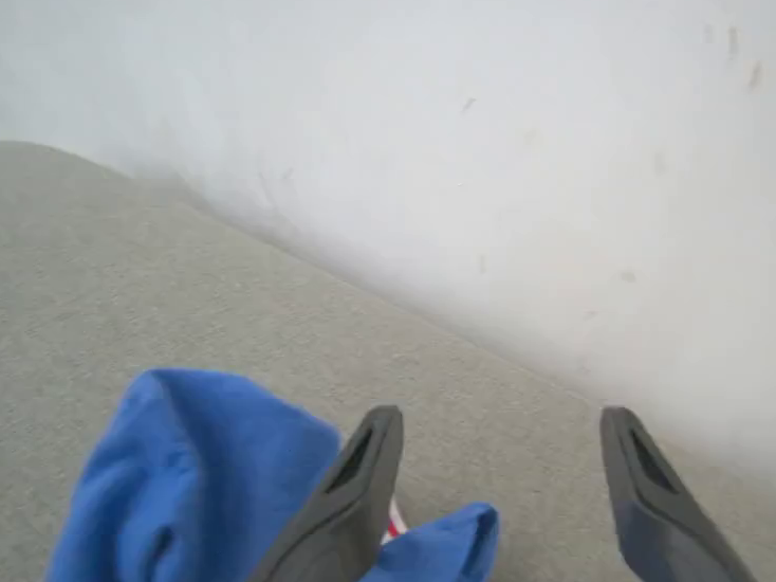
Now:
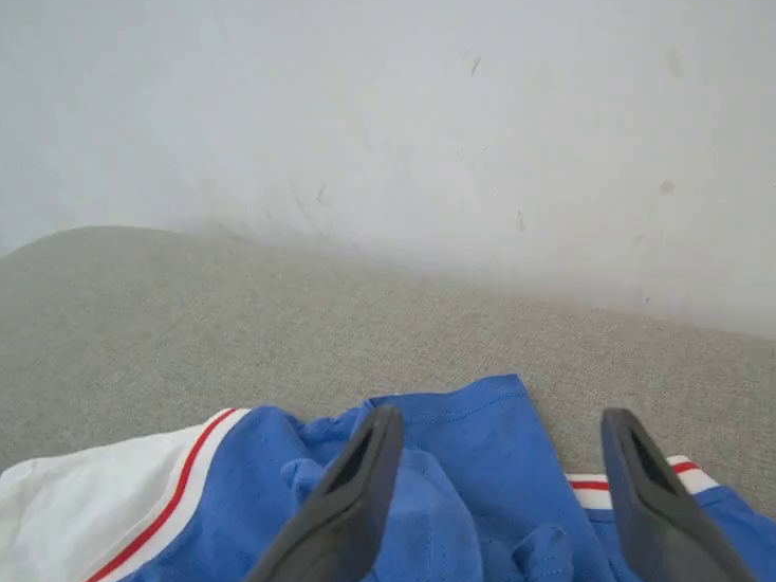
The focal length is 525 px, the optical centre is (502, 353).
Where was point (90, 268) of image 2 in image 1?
[11, 199]
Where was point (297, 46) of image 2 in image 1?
[292, 24]
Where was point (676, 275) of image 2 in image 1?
[620, 358]
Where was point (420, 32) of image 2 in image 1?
[421, 53]
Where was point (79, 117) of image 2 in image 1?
[46, 22]
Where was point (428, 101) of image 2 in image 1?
[415, 122]
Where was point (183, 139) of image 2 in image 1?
[152, 77]
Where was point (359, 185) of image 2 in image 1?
[328, 180]
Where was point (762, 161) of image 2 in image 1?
[725, 280]
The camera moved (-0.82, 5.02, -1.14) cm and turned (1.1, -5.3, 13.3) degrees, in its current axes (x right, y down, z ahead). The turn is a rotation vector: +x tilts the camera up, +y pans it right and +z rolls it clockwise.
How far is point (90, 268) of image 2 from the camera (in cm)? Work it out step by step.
Same point in image 1: (11, 199)
Lens distortion: too large to triangulate
Depth ≈ 46.5 cm
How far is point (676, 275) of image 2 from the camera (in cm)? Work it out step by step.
Same point in image 1: (620, 358)
Lens distortion: small
Corrected for the turn = (620, 358) rotated by (-1.1, 5.3, -13.3) degrees = (671, 335)
Shift in y = 335 − 275 = 60 px
Pixels from centre = 335 − 353 = -18 px
Depth = (focal length × move down − pixels from centre × move ahead) / shift = (525 × 5.02 − (-18) × (-1.14)) / 60 = (2635.5 − 20.52) / 60 = 2614.98 / 60 = 43.6 cm
